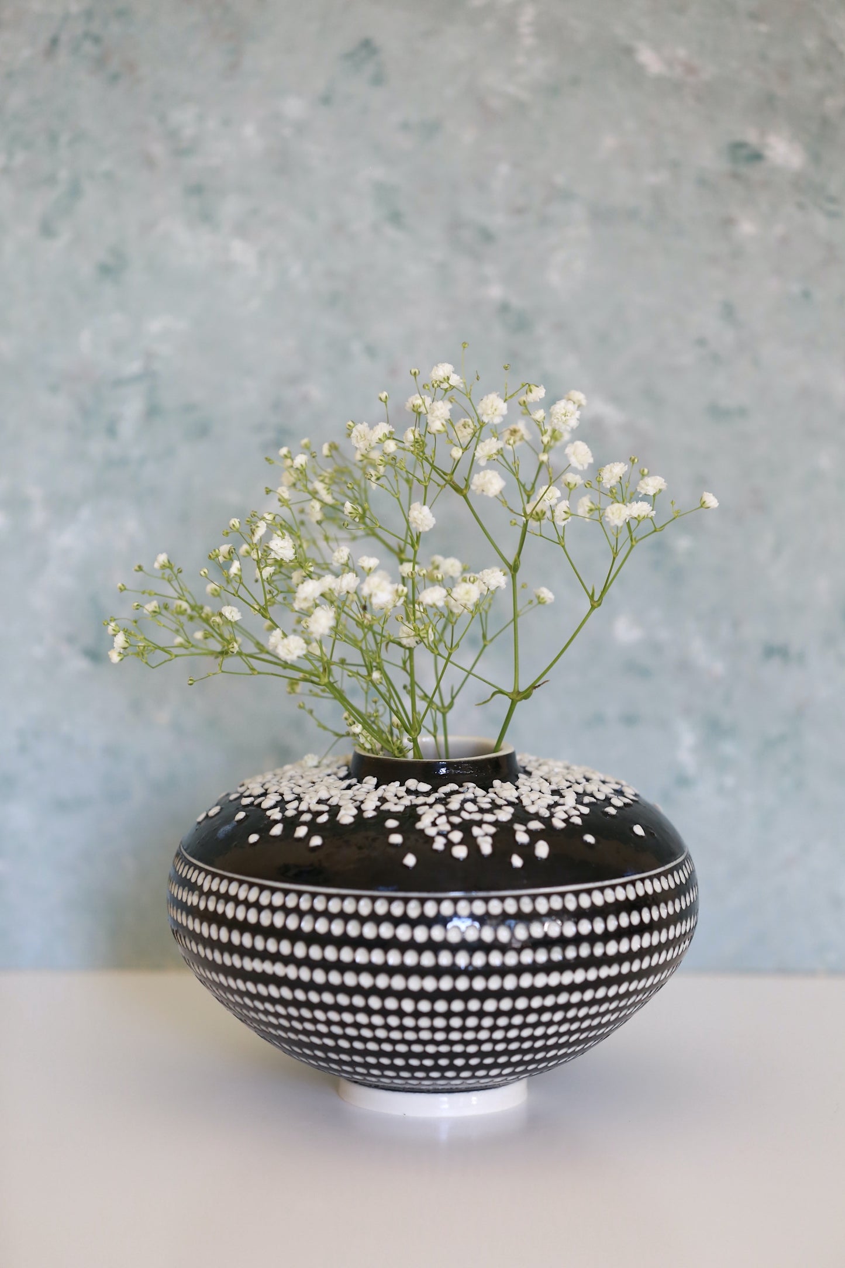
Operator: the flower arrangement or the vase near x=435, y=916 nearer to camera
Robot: I'd say the vase.
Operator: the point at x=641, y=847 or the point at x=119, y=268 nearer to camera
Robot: I'd say the point at x=641, y=847.
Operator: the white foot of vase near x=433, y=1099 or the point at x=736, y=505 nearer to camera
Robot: I'd say the white foot of vase near x=433, y=1099.
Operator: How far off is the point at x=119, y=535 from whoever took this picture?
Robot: Its depth is about 67.5 centimetres.
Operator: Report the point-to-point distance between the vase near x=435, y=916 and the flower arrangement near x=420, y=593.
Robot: Around 11.8 centimetres, point to point.
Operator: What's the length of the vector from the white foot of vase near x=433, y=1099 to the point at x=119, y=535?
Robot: Roughly 26.2 centimetres.
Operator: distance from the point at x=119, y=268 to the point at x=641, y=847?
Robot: The distance is about 31.4 centimetres.
